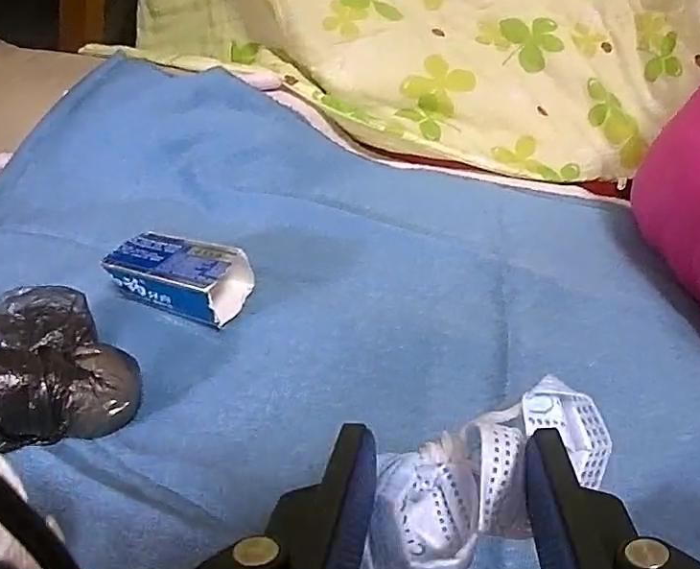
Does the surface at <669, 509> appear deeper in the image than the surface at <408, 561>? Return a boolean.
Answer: True
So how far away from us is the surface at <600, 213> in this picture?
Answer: The camera is 63.7 cm from the surface at <600, 213>.
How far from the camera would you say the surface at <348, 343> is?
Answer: 38.4 cm from the camera.
